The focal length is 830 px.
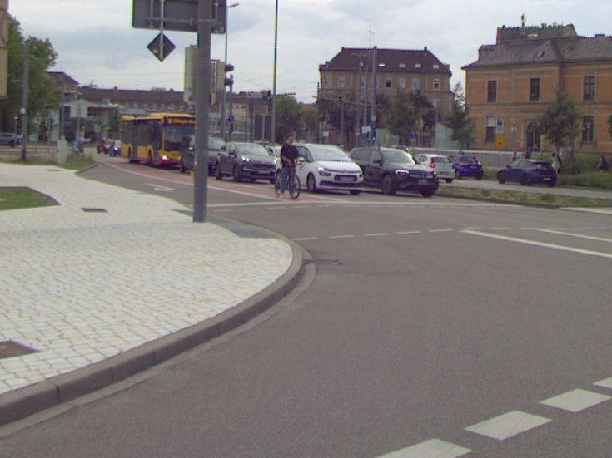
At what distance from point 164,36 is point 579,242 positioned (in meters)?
8.64

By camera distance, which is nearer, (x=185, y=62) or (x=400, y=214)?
(x=185, y=62)

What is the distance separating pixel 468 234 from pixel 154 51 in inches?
274

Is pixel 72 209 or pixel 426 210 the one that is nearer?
pixel 72 209

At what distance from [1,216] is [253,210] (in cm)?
576

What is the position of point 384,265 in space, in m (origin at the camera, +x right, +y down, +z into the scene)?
(1.00, 0.44, 10.66)

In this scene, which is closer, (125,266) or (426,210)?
(125,266)

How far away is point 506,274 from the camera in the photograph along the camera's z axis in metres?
9.93

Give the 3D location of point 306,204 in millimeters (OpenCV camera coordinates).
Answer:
(5, -612, 20556)

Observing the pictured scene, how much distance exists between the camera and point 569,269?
10381 mm

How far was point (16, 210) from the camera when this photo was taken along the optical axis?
16.4 m

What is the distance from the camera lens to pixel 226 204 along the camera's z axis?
2070cm

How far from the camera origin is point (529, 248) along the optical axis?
12.4 meters

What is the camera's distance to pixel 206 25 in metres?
15.9

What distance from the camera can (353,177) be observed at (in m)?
27.1

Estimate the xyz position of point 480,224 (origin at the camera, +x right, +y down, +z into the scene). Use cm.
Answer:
(331, -10, 1580)

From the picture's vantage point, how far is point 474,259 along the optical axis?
11.2m

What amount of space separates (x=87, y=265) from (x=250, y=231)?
4.81 meters

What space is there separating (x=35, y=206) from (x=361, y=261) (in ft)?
30.0

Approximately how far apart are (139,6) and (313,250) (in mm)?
6808

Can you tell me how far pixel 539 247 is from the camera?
1250cm

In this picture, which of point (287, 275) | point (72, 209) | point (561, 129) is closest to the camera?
point (287, 275)

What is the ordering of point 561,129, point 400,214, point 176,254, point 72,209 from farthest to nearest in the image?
point 561,129 > point 400,214 > point 72,209 > point 176,254
